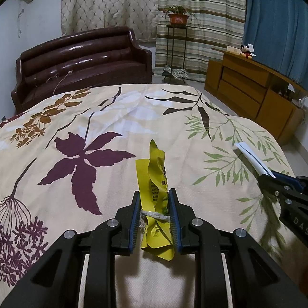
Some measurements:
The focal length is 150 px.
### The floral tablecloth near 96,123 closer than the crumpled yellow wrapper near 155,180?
No

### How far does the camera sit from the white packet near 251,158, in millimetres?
It's roughly 165 mm from the lens.

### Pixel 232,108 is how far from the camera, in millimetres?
1517 mm from the camera.

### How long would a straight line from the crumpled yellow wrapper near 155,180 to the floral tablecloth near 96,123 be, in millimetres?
161 mm or so.

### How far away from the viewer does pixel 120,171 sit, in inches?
About 6.2 in.

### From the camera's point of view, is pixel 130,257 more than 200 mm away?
No

